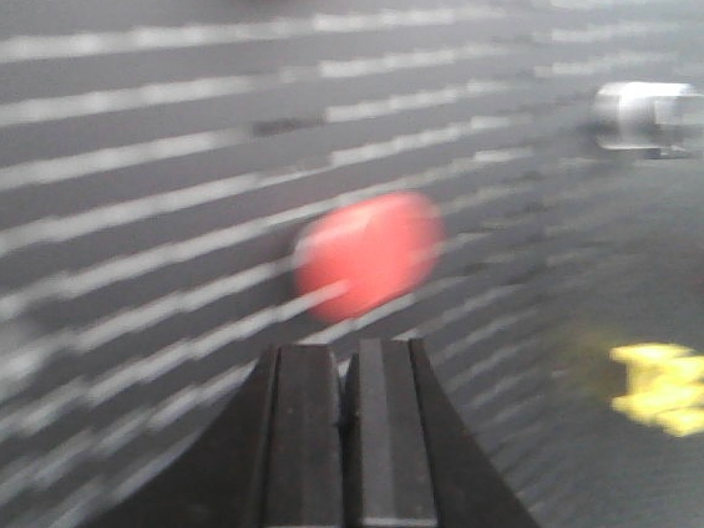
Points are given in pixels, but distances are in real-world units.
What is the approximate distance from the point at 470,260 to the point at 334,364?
189mm

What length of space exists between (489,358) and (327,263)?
14.1cm

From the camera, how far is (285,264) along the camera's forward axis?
0.706ft

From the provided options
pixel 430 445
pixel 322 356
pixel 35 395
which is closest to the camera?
pixel 430 445

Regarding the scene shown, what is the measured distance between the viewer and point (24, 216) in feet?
0.532

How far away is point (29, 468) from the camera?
183 mm

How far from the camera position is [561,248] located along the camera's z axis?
32.1 centimetres

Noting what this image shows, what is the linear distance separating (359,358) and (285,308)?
0.119 m

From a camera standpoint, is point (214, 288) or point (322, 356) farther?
point (214, 288)

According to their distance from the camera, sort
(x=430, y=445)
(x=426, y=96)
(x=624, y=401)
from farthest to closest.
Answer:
(x=624, y=401) → (x=426, y=96) → (x=430, y=445)

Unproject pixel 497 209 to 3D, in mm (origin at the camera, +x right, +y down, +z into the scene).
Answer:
(68, -25, 286)

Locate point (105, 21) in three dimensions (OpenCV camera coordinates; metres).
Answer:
(-0.065, -0.064, 0.159)

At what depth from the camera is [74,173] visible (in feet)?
0.549

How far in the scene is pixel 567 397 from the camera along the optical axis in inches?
14.00

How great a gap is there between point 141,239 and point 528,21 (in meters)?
0.193

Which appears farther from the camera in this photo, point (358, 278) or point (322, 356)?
point (358, 278)

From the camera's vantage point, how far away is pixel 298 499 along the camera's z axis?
7.7 centimetres

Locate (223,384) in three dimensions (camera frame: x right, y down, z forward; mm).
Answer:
(-45, 42, 216)

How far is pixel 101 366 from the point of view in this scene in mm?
182

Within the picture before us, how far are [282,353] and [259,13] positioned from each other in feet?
0.400

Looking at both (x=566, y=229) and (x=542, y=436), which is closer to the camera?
(x=566, y=229)

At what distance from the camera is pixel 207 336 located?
0.202 metres
